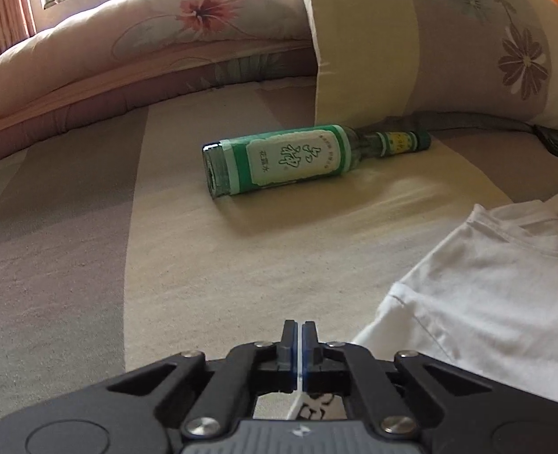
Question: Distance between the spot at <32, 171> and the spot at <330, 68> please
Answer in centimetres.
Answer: 43.4 cm

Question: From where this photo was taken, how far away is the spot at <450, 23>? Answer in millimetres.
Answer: 297 mm

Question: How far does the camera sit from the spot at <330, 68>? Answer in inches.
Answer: 13.2 in

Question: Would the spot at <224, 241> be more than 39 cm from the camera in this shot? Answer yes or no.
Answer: no

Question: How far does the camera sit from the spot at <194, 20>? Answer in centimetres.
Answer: 40.6 cm

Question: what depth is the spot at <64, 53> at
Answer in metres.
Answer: 0.382 m

